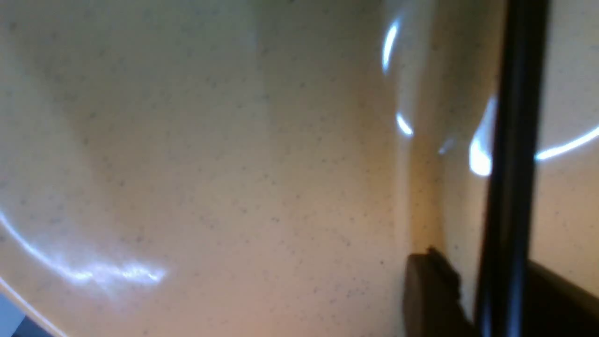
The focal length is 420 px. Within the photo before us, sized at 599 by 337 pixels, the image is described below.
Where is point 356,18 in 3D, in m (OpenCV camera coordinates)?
(0.014, -0.038, 0.103)

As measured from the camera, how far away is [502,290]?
0.108 metres

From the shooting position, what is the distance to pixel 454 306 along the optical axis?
9.1cm

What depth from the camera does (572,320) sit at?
0.282 feet

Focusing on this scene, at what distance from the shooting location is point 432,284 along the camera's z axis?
0.339 ft

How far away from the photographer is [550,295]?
0.095 m

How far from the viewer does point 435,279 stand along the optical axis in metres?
0.103

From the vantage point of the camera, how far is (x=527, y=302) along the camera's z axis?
98mm

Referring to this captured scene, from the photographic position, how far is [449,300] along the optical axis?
9.3cm

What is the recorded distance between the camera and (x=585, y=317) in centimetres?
8.6
